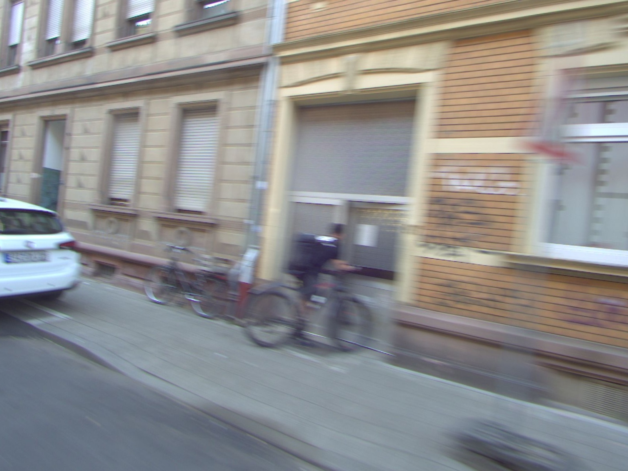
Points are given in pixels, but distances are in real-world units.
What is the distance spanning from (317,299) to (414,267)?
4.34 feet

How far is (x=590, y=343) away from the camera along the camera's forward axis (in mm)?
4091

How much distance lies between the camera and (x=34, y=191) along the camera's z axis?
377 inches

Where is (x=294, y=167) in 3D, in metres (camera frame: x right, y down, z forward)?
(-0.33, -1.08, 6.42)

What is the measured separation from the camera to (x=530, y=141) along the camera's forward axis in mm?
2491

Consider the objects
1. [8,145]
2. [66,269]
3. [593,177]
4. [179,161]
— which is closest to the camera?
[593,177]

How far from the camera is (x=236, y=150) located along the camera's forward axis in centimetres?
646

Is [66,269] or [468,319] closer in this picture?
[468,319]

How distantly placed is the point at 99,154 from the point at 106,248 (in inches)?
79.8

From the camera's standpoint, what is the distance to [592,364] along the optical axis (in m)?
4.04

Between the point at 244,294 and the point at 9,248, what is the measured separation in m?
3.09

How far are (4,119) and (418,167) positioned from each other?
1151cm

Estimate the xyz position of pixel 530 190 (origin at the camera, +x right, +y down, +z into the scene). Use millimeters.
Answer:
(2412, -484, 4476)

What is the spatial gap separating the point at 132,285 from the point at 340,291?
14.7 ft

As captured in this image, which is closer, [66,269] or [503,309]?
[503,309]

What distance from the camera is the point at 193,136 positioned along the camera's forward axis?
7242mm

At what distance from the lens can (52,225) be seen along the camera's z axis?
519 cm

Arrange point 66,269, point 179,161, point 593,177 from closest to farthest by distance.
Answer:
point 593,177 → point 66,269 → point 179,161

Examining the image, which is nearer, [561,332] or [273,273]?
[561,332]

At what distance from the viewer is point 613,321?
13.3 feet

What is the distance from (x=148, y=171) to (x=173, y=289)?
249 centimetres

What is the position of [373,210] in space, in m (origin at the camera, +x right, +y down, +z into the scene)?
(0.85, -0.34, 5.67)

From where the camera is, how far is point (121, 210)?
25.0 ft
